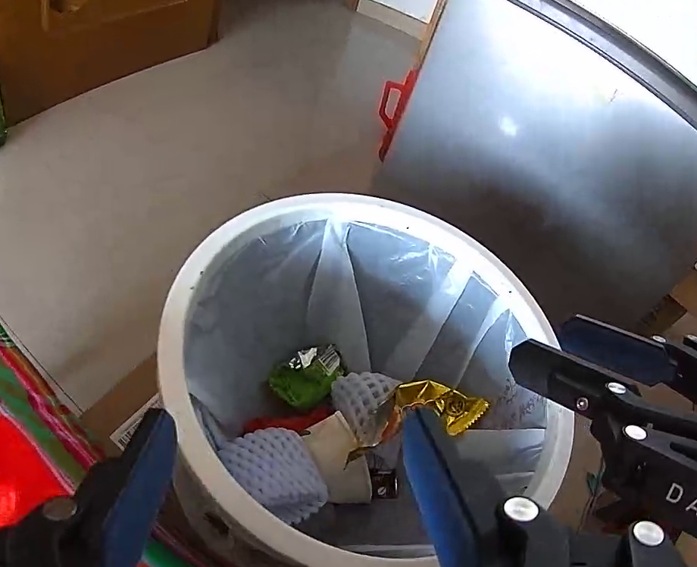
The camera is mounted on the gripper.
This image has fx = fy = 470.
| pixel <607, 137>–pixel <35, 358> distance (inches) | 34.8 |
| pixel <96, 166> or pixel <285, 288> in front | pixel <285, 288> |
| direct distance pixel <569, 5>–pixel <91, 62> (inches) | 45.7 |
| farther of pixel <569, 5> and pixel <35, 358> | pixel <35, 358> |
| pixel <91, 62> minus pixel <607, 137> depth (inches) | 20.9 |
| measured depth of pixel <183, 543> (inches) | 7.6 |
